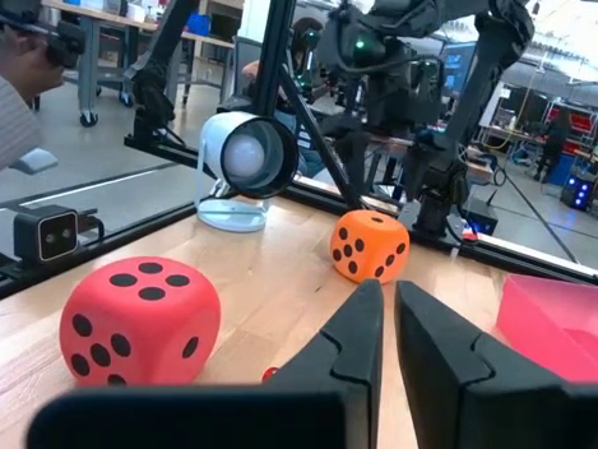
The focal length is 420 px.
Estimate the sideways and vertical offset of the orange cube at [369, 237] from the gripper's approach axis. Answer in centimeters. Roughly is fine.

right: 1 centimeter; down: 13 centimeters

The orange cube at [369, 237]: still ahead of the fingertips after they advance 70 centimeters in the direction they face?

nope

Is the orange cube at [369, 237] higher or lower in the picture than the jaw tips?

higher

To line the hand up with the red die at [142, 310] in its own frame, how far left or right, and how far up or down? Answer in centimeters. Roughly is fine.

left: 15 centimeters / down: 9 centimeters

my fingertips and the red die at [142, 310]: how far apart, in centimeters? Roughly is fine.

around 22 centimeters

